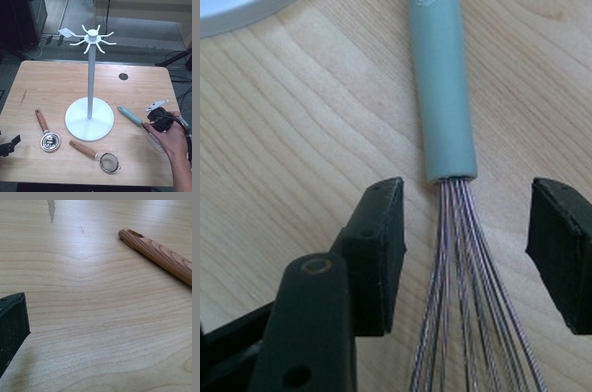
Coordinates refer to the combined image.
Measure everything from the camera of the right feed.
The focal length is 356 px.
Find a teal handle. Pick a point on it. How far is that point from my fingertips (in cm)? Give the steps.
Where the fingertips would meet: at (475, 216), depth ≈ 11.2 cm
Teal handle: at (442, 90), depth ≈ 15.4 cm
Ahead = object depth - fingertip depth = 15.4 - 11.2 = 4.2 cm
Right of the fingertips ≈ -1.1 cm
Down from the fingertips ≈ -5.2 cm
Total distance = sqrt(ahead^2 + right^2 + down^2) = sqrt(4.2^2 + (-1.1)^2 + (-5.2)^2) = 6.8 cm
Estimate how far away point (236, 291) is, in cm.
14.9
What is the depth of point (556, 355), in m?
0.170
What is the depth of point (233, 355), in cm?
6.2
